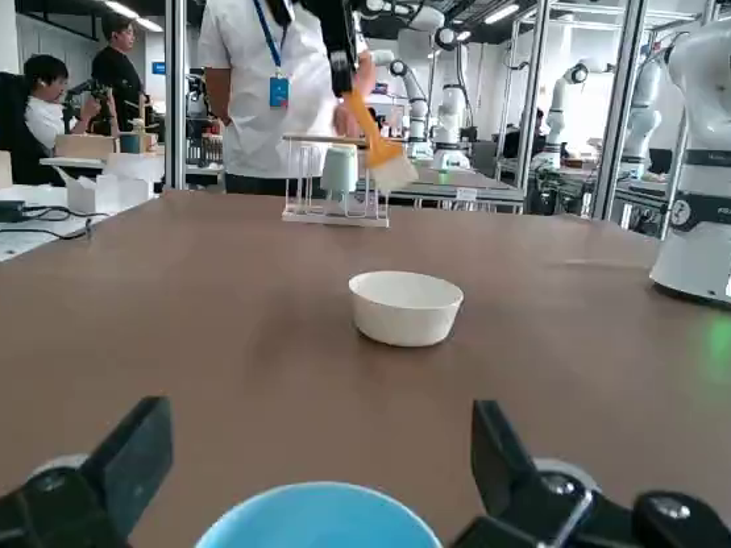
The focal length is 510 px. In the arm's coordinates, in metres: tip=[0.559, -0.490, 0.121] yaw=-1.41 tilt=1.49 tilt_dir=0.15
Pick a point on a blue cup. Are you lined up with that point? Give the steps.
Blue cup: pixel (312, 514)
Spot straight below the gripper: (317, 539)
Gap right in the picture ≈ -0.002 m
Gap up in the picture ≈ 0.006 m
Picture right, in the arm's axes = (cos(yaw), sin(yaw)) = (cos(-1.41), sin(-1.41)) = (0.160, -0.987)
Picture up, in the arm's axes = (-sin(yaw), cos(yaw)) = (0.987, 0.160)
Move = gap right × picture right + gap up × picture up = -0.002 × (0.160, -0.987) + 0.006 × (0.987, 0.160) = (0.006, 0.003) m
New position = tip + move = (0.559, -0.490) + (0.006, 0.003) = (0.565, -0.487) m
Distance to move = √(0.006² + 0.003²) = 0.007 m
Lined up (within 0.02 m)? 0.007 < 0.02, so yes
